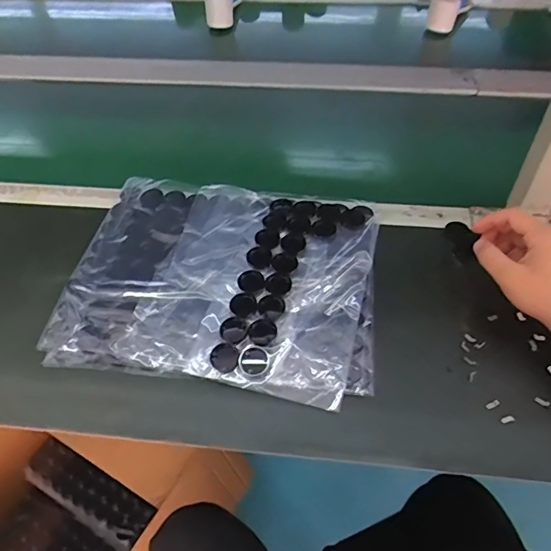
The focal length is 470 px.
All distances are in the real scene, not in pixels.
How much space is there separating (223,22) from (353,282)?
0.77m

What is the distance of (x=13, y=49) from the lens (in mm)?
1506

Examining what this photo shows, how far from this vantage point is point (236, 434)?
1.476 ft

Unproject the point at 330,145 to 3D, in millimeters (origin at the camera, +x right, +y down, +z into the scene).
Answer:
(129, -302, 1098)

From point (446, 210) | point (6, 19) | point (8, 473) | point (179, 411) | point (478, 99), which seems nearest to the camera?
point (179, 411)

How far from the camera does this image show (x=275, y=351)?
0.49 m

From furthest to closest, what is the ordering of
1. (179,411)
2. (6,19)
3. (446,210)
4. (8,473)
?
(6,19) > (8,473) > (446,210) > (179,411)

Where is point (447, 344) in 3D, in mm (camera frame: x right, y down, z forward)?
(185, 74, 506)

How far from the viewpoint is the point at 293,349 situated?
1.607 feet

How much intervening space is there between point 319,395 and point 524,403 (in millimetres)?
200

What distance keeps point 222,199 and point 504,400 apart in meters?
0.41

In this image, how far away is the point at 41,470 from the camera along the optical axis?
1023mm

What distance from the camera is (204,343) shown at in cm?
49.8

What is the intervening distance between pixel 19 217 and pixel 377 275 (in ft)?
1.59

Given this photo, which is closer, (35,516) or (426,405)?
(426,405)

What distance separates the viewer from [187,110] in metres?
0.97

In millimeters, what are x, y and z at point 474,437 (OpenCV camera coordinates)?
(190, 155, 449)

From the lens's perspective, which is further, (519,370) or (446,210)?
(446,210)

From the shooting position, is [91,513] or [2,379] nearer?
[2,379]

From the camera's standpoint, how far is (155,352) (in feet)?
1.64

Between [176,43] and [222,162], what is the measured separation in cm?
49.3

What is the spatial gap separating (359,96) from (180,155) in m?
0.40

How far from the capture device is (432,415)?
1.530ft
